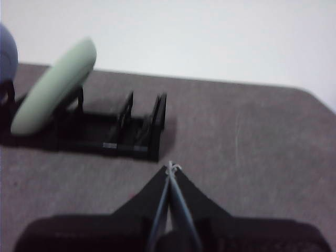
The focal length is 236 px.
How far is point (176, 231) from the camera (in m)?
0.095
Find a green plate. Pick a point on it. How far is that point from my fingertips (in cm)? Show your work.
Where the fingertips would meet: at (171, 171), depth ≈ 13.4 cm
Green plate: at (53, 91), depth ≈ 32.1 cm
Ahead = object depth - fingertip depth = 32.1 - 13.4 = 18.7 cm
Right of the fingertips ≈ -16.0 cm
Down from the fingertips ≈ -7.1 cm
Straight-line distance = √(ahead² + right² + down²) = √(18.7² + (-16.0)² + (-7.1)²) = 25.6 cm
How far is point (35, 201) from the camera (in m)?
0.302
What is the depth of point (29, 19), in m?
0.711
